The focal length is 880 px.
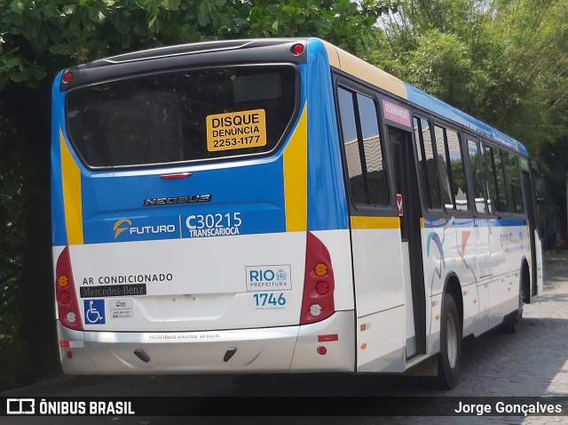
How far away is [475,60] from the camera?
66.5 ft

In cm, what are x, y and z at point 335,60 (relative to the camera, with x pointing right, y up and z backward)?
(39, 116, -674)

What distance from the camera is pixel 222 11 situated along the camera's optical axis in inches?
364

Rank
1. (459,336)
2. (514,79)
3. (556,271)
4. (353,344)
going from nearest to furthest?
(353,344), (459,336), (514,79), (556,271)

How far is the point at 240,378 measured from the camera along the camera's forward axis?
985cm

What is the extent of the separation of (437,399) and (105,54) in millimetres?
4741

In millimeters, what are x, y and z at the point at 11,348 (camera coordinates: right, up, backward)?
(-3050, -1512, -9852)

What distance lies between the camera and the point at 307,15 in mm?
9289

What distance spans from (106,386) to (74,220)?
3.58 meters

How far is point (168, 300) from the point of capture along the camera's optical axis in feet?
21.9

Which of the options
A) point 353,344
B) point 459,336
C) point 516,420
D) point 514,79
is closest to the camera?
point 353,344

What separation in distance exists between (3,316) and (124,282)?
3.77m

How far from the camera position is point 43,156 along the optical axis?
988 cm

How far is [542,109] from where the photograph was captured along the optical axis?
2233 cm

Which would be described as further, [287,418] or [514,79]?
[514,79]

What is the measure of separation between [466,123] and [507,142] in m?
2.99

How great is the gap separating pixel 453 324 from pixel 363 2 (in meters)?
4.07

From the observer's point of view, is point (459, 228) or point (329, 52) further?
point (459, 228)

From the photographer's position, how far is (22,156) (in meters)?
9.69

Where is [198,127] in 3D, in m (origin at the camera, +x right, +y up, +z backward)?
(-0.66, 0.65, -6.77)

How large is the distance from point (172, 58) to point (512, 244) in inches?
301

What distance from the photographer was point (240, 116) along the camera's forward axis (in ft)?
21.7
